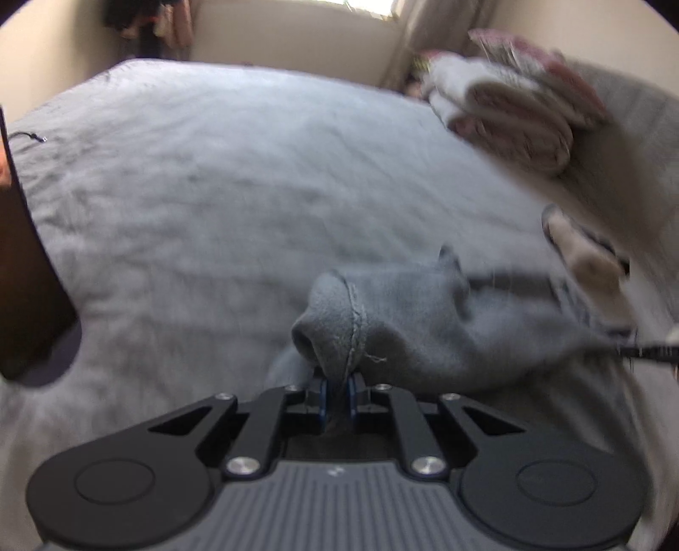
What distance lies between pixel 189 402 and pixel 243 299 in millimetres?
94

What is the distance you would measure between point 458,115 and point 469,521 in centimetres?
111.3

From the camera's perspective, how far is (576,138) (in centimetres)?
84.8

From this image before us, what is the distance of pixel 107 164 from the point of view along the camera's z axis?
0.337 m

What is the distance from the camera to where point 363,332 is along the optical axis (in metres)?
0.143

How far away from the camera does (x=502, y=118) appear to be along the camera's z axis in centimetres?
80.8

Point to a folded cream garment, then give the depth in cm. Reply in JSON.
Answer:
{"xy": [590, 263], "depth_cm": 42.0}

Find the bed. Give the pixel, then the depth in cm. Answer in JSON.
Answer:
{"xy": [212, 190], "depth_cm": 33.9}

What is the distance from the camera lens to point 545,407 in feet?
0.717

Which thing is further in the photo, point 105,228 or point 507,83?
point 507,83

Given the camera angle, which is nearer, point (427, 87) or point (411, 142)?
point (411, 142)

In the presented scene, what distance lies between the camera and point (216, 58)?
1664 mm

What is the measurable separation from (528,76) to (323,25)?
1570 mm

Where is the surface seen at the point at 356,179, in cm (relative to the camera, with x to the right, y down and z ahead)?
(3.1, -17.5, 44.3)

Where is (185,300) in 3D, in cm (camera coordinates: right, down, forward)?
(-11.6, 0.2, 22.8)

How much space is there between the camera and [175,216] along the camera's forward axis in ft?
0.965

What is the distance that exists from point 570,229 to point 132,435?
2.108ft

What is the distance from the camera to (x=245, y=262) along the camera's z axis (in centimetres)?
27.3

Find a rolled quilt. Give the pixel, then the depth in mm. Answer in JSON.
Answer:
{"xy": [509, 114], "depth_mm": 794}

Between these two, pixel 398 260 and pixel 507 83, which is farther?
pixel 507 83

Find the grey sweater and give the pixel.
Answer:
[402, 325]
